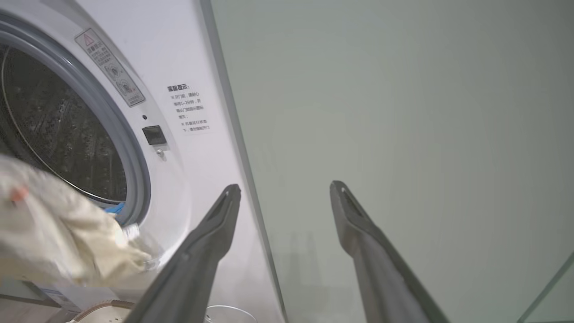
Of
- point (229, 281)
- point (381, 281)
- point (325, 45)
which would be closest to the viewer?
point (381, 281)

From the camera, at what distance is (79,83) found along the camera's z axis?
22.2 cm

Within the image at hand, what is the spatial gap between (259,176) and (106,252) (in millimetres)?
223

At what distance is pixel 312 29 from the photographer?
0.168 m

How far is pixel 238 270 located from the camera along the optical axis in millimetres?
329

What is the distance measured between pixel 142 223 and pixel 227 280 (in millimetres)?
157

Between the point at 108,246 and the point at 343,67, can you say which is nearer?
the point at 343,67

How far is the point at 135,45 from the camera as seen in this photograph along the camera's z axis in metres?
0.183

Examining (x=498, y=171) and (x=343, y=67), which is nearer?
(x=343, y=67)

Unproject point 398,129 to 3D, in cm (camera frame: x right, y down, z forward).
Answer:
(10.4, -2.8, 20.1)

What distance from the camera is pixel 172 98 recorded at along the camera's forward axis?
20.4 centimetres

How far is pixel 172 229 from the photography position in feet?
1.051

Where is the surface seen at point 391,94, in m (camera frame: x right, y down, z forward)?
(0.091, -0.055, 0.187)

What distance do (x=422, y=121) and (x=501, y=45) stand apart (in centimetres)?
7.9

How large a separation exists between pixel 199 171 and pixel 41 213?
0.163 metres

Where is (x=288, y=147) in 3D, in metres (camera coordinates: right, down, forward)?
(0.004, -0.012, 0.219)

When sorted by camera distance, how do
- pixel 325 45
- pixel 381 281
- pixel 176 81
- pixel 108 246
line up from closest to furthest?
pixel 381 281
pixel 325 45
pixel 176 81
pixel 108 246

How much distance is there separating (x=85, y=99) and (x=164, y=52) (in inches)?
4.87

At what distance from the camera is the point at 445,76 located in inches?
6.94

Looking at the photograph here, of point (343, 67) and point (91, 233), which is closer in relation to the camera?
point (343, 67)

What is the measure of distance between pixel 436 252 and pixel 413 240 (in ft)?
0.135

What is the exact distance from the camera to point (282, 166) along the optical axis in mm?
230

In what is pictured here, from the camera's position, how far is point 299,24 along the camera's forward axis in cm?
16.7
